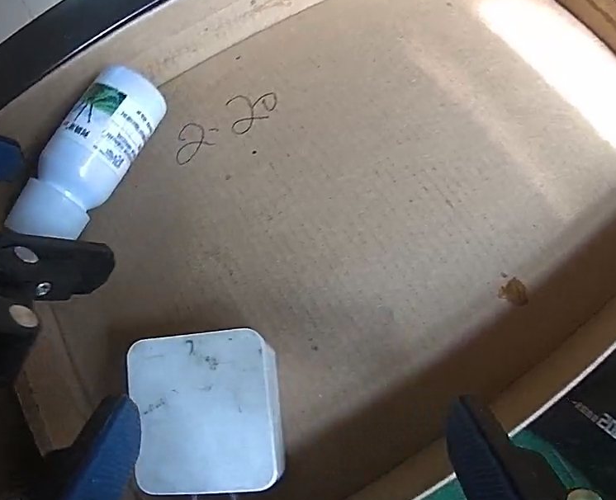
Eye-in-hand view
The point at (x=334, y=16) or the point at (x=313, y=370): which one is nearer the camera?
The point at (x=313, y=370) sits closer.
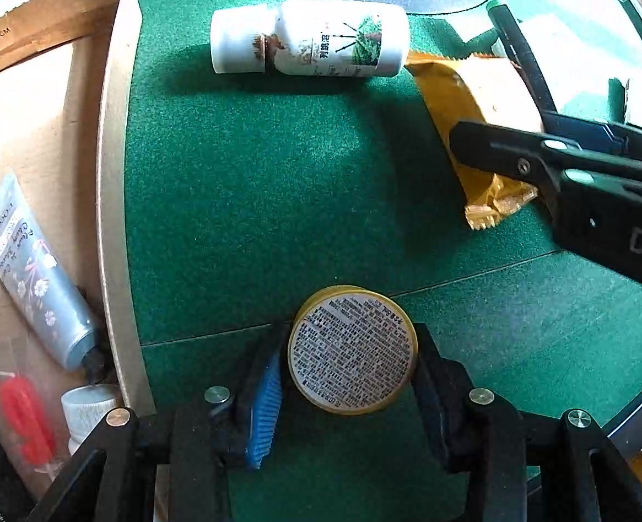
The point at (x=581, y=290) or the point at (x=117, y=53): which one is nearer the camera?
The point at (x=117, y=53) sits closer.
